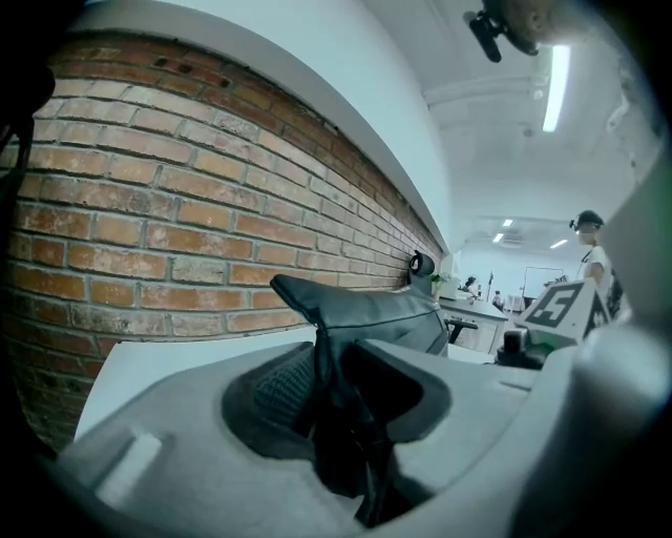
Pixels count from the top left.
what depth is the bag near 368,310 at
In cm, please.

approximately 12.6 cm

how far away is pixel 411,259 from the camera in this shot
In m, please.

approximately 1.152 m

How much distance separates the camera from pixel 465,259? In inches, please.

approximately 166.2 in

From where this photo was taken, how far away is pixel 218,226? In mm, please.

approximately 289 mm

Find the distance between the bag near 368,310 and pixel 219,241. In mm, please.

approximately 336 mm

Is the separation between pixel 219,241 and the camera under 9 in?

no

